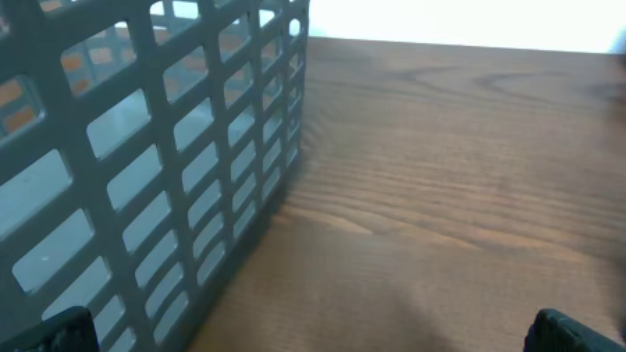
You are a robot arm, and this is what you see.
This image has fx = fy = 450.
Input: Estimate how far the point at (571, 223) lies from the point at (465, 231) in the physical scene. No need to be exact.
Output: Approx. 8 cm.
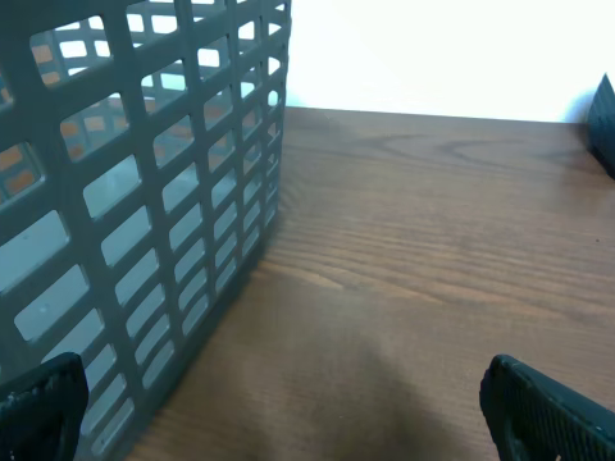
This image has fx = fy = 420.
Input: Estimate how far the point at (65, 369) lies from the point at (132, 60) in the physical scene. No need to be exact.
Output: Approx. 9 cm.
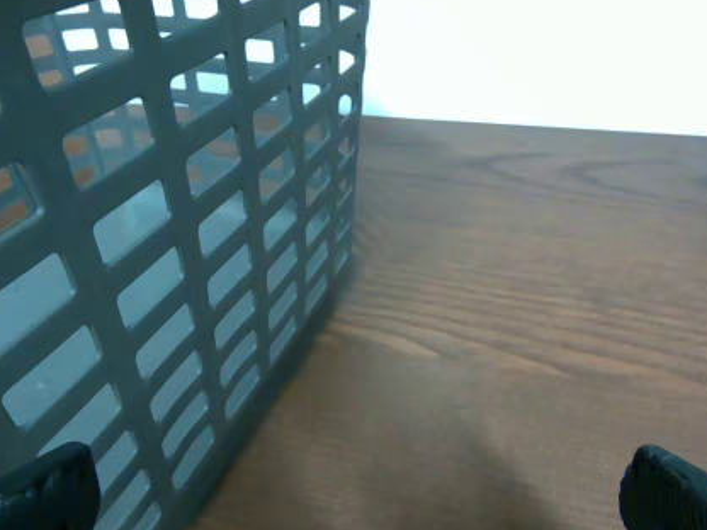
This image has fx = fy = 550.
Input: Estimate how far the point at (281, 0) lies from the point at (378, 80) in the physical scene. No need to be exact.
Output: Approx. 43 cm.
